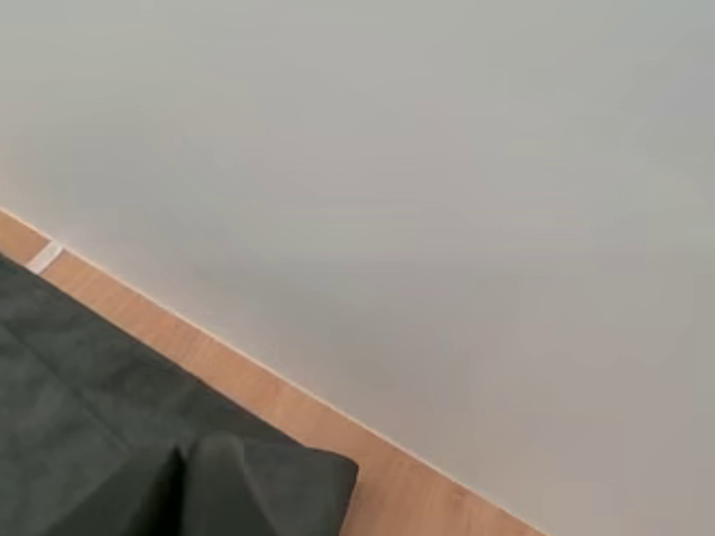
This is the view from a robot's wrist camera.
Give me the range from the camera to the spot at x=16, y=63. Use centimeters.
The depth is 49.9 centimeters.
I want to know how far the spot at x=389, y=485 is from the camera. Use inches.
Close to 21.7 inches.
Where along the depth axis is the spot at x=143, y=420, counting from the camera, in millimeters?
The camera is 534 millimeters from the spot at x=143, y=420.
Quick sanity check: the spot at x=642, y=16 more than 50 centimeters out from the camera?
Nope
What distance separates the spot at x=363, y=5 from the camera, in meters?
I'd say 0.360 meters.
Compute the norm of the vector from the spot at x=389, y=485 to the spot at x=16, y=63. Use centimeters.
Around 35.6 centimeters, point to point.
